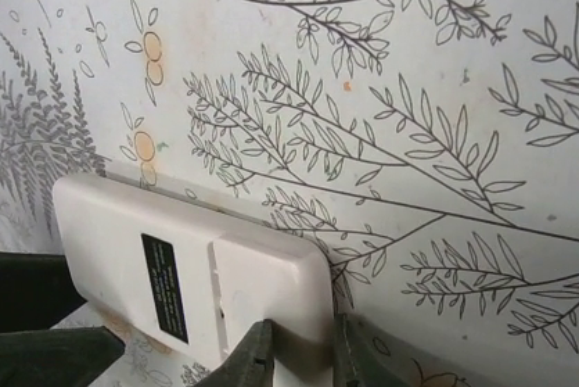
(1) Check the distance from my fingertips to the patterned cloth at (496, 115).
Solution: 7.5 centimetres
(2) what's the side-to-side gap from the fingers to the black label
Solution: left: 4.8 centimetres
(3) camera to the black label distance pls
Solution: 17.5 centimetres
